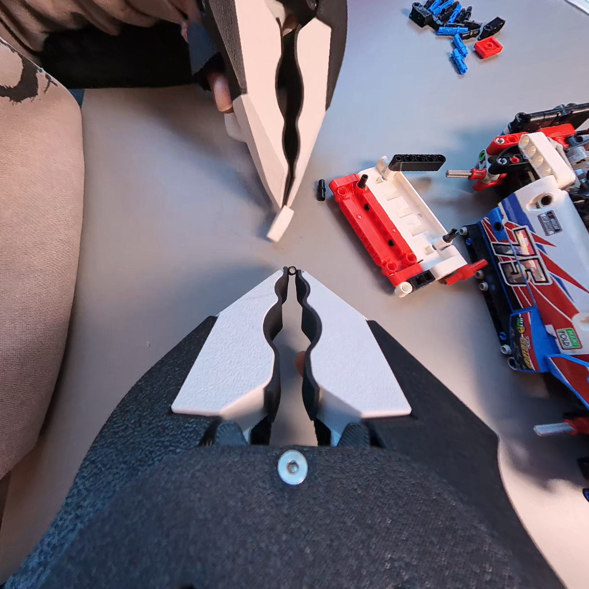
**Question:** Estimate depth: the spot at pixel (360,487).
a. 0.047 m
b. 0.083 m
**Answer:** a

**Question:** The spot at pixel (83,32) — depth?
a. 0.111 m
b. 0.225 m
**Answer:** b

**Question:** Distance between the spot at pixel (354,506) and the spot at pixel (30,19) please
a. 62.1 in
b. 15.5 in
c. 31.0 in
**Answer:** b

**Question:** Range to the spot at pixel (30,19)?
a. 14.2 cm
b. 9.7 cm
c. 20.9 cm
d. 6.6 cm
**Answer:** c

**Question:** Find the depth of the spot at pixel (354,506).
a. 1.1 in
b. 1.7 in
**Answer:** b

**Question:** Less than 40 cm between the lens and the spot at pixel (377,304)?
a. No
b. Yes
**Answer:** b

